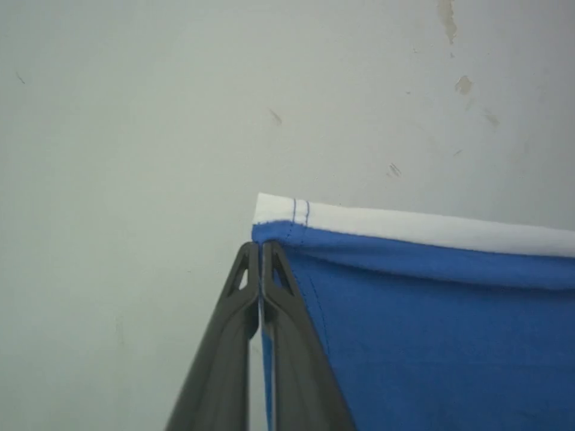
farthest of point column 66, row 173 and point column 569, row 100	point column 569, row 100
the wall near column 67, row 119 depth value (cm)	22.5
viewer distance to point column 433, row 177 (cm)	29.7
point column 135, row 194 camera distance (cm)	26.1
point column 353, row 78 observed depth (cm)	28.1
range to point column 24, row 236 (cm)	24.5
